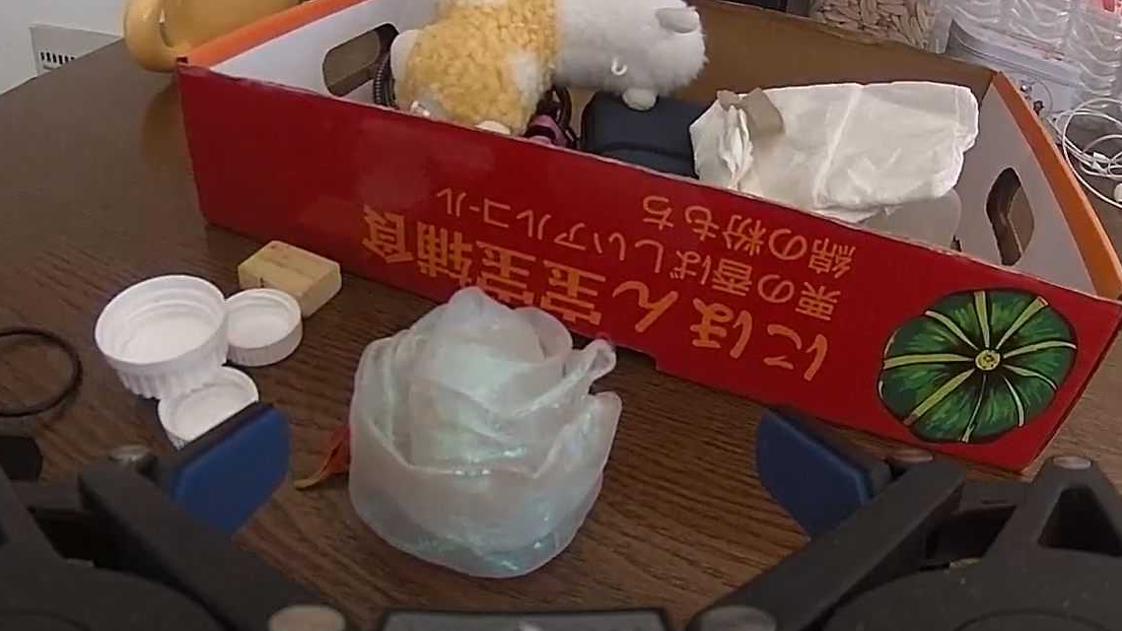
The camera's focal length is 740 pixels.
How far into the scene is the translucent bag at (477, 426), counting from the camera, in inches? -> Roughly 5.4 in.
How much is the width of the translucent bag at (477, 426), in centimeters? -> Close to 5.7 cm.
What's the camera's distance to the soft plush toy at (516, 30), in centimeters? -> It's 28.3 cm away.
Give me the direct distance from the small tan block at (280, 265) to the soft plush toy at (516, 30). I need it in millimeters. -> That's roughly 129 mm.
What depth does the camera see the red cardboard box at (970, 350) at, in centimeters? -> 17.6 cm.
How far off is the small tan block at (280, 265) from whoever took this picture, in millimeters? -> 245 mm from the camera.
